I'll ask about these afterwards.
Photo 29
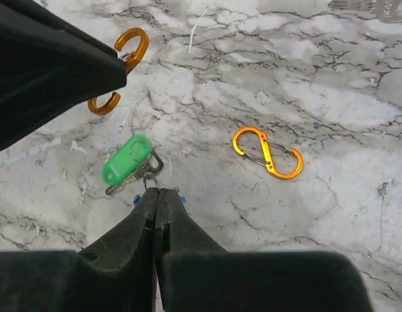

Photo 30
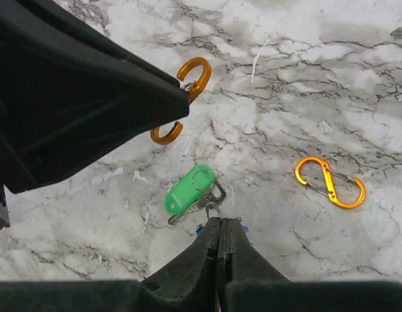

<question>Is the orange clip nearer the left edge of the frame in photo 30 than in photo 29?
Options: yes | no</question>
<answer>no</answer>
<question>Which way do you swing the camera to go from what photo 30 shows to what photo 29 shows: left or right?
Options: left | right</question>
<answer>right</answer>
